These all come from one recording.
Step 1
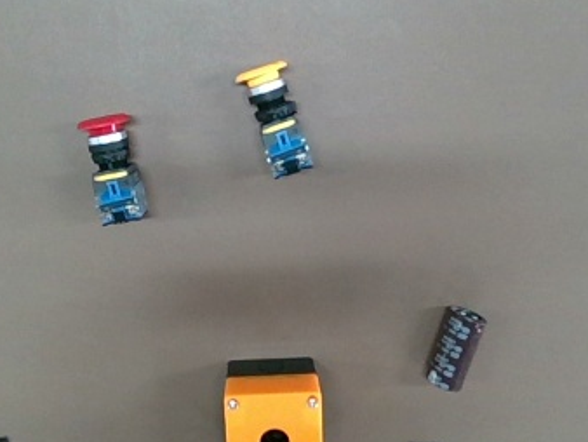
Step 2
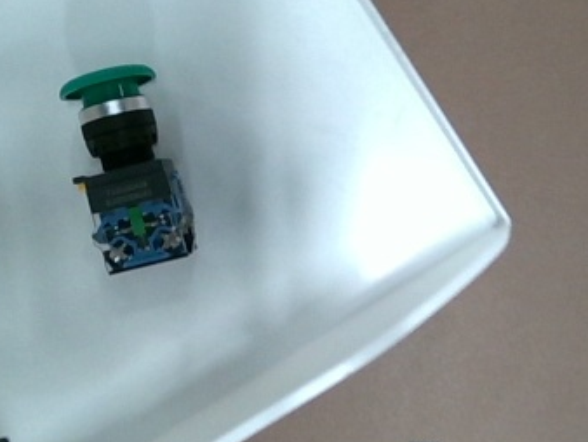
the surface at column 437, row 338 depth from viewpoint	0.356 m.
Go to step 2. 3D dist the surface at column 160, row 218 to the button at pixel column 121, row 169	0.025 m.
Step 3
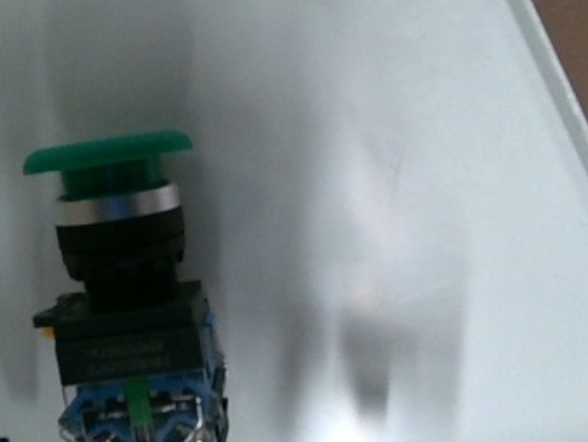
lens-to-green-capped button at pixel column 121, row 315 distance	0.154 m.
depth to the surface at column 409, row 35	0.190 m.
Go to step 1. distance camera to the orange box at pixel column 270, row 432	0.519 m.
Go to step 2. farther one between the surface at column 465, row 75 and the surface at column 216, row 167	The surface at column 465, row 75.
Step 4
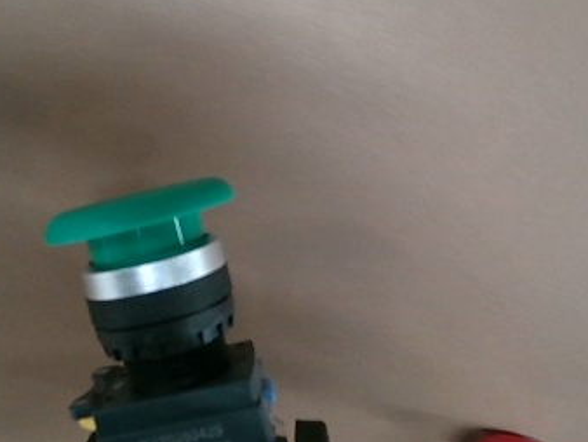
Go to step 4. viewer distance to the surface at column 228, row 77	0.183 m.
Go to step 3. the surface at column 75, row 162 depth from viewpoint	0.151 m.
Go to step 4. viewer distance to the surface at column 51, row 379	0.201 m.
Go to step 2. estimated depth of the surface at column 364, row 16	0.302 m.
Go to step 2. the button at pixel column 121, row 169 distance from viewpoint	0.264 m.
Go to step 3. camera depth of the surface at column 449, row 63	0.191 m.
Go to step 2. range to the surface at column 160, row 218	0.266 m.
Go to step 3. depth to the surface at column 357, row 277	0.194 m.
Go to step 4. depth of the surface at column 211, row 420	0.130 m.
